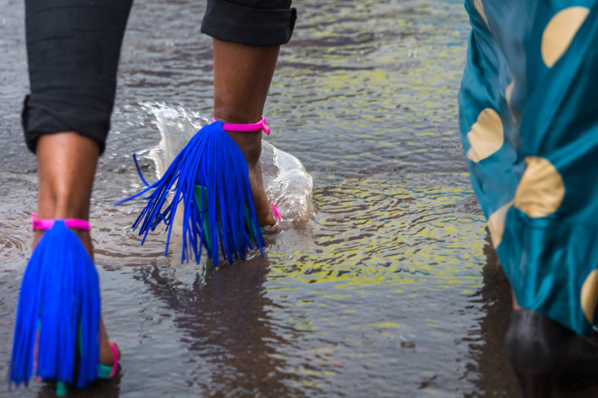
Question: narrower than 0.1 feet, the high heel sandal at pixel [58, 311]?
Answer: nope

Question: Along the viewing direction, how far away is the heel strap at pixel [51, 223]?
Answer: 4.6 feet or so.

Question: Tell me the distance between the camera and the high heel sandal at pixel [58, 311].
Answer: Close to 4.6 feet.

